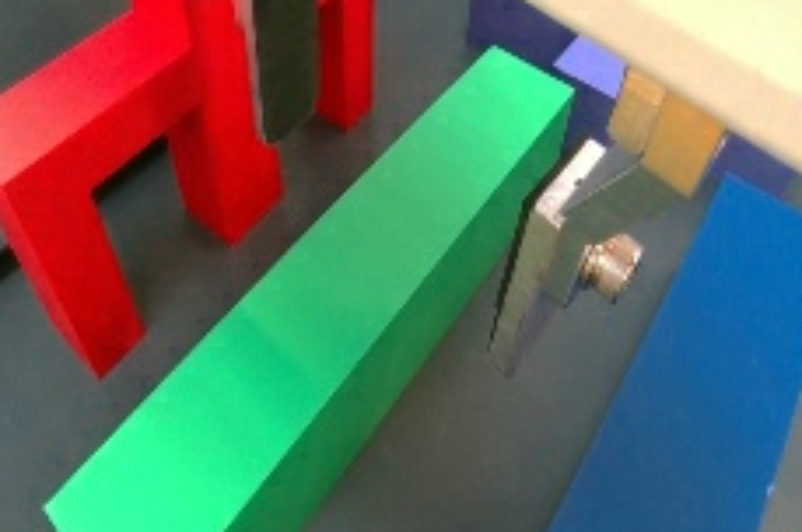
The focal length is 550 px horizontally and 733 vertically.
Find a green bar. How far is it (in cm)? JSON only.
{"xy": [183, 512], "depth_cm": 12.8}
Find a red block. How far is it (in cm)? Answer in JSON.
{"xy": [176, 64], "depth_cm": 16.7}
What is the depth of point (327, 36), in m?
0.23
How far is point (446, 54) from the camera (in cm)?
28.3
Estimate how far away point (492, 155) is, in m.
0.19
